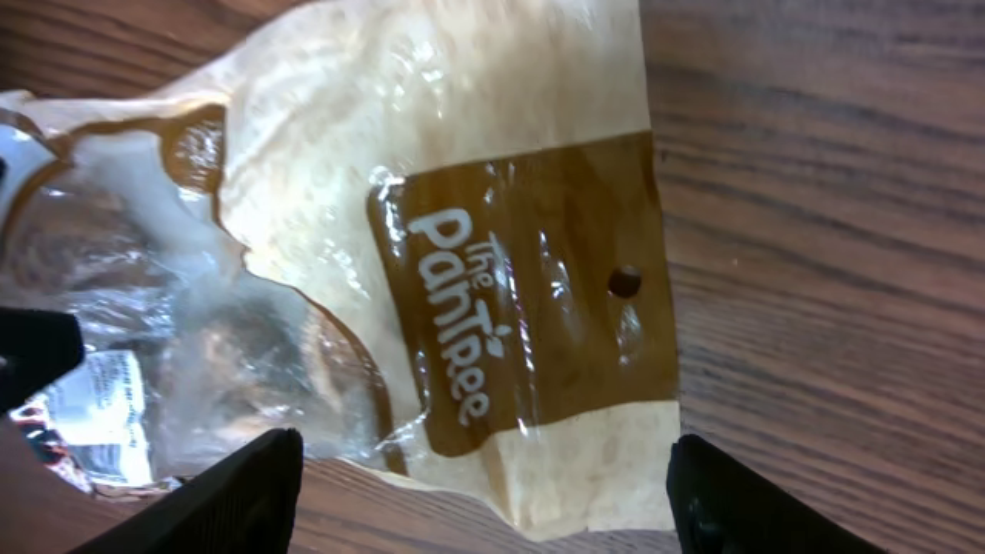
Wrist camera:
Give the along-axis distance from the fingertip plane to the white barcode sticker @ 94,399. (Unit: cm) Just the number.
5.3
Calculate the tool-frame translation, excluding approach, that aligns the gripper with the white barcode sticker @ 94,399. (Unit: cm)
left: 12.5; down: 3.0
